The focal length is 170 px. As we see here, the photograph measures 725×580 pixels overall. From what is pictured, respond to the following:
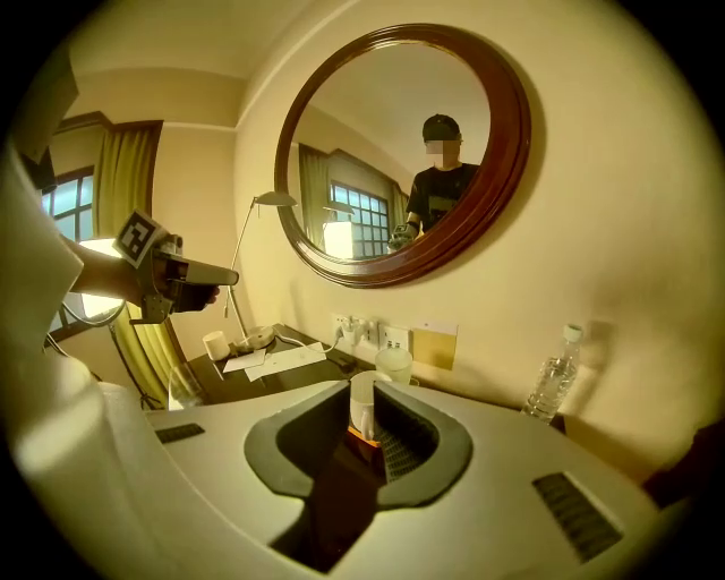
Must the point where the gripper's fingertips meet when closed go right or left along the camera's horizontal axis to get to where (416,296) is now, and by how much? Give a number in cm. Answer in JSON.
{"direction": "right", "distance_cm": 12.0}

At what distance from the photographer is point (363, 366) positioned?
49.7 centimetres

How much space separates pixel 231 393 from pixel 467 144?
31.59 inches

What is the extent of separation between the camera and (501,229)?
24.1 cm

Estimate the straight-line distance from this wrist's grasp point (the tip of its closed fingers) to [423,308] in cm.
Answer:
29.4

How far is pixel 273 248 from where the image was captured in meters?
0.740

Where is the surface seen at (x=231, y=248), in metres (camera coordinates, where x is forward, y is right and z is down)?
(1.054, -0.985, -0.322)

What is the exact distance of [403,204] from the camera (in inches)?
13.08

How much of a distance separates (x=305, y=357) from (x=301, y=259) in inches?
13.15

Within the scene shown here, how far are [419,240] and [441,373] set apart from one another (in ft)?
1.015

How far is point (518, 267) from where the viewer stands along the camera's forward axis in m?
0.237

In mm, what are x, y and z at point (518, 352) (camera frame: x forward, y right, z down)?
(258, 296, 118)

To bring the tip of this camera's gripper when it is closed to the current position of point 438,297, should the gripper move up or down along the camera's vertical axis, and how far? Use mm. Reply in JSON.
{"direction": "up", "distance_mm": 43}

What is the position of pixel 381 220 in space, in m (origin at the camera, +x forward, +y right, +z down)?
(0.374, 0.036, -0.165)

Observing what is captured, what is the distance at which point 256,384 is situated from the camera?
414mm

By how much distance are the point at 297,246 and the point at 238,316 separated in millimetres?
409

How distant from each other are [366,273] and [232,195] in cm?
132.9

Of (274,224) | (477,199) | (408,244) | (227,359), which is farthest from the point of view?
(274,224)

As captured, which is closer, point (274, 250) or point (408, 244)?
point (408, 244)

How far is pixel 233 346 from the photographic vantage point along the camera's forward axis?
591mm

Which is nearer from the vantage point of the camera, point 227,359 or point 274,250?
point 227,359

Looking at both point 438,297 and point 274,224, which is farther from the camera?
point 274,224

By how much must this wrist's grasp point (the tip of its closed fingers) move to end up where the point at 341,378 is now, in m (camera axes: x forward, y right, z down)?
(0.336, -0.060, 0.187)

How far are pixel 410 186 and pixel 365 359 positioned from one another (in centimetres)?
48.5

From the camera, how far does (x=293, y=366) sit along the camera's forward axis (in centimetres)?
49.8

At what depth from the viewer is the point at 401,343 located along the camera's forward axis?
0.417m

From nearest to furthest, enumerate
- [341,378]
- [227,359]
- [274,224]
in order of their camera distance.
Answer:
[341,378] → [227,359] → [274,224]
